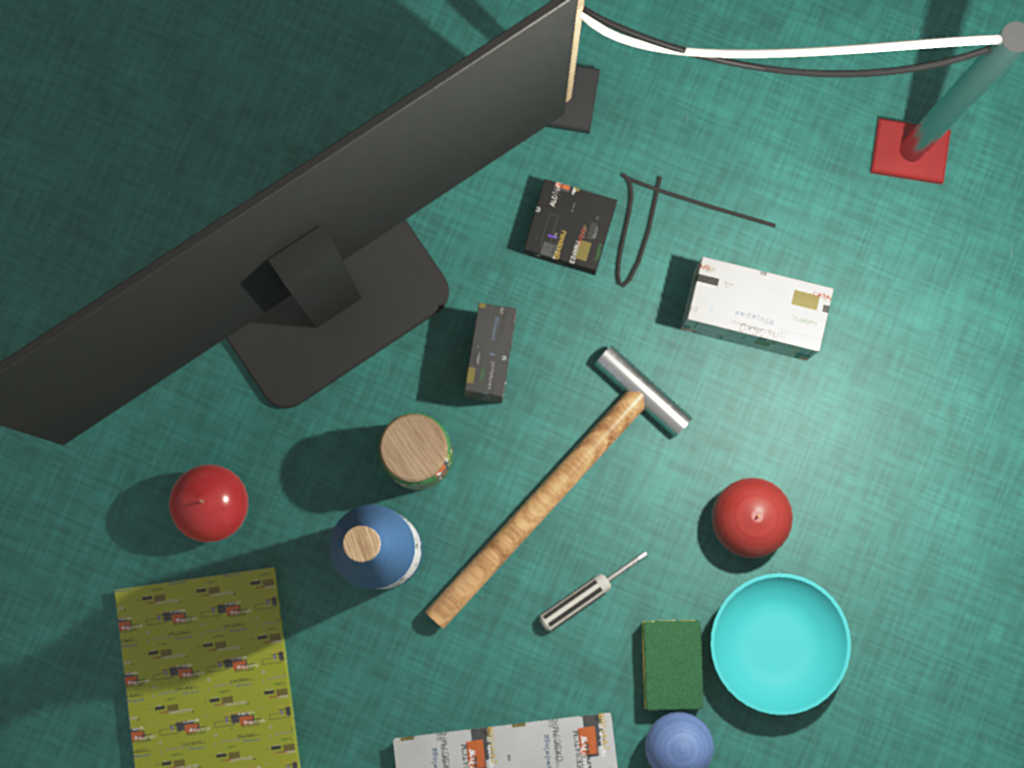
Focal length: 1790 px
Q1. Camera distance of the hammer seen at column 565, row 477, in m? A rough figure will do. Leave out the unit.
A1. 1.8

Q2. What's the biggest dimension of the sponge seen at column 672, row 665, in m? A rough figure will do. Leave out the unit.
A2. 0.1

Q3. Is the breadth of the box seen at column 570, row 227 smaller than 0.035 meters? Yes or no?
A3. No.

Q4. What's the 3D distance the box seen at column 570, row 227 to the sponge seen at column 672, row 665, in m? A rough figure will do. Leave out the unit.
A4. 0.5

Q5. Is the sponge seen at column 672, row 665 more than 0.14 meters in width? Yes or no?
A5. No.

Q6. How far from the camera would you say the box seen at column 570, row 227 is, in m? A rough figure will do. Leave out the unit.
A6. 1.8

